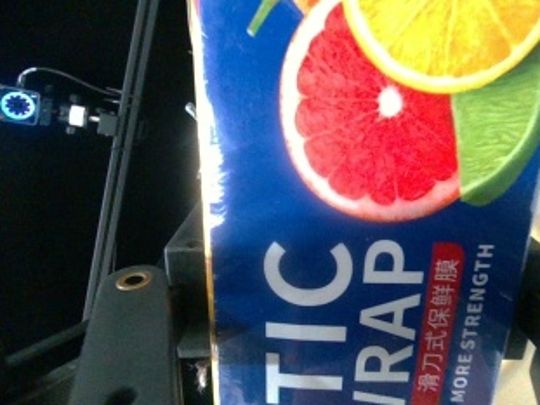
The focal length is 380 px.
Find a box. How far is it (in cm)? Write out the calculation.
Position in the image: (377, 94)
Edge pixels: (204, 196), (535, 196)
Span in the image = 535 − 204 = 331 px
True span ≈ 5.7 cm
Depth = focal length × true span ÷ span in the image = 380 × 5.7 ÷ 331 = 6.5 cm
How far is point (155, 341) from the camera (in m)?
0.057
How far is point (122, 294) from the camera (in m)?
0.068
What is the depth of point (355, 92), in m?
0.060
